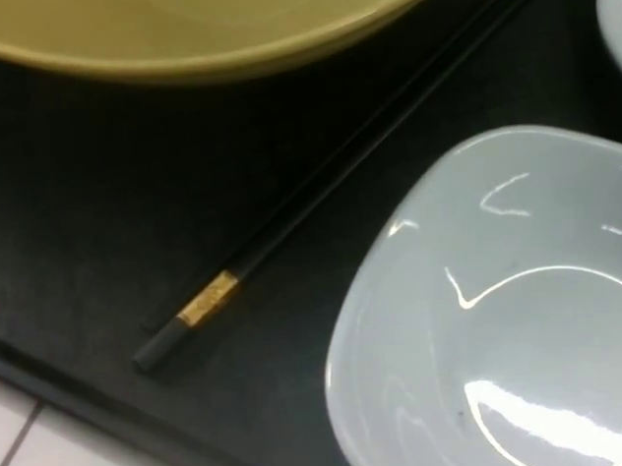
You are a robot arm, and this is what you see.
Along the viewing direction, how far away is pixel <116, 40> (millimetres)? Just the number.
308
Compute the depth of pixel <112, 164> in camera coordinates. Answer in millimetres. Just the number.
319
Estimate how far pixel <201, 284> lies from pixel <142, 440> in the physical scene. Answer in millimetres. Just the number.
51
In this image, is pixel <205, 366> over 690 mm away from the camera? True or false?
false
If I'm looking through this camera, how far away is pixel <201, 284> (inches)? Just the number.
11.4
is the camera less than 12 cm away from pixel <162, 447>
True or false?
false
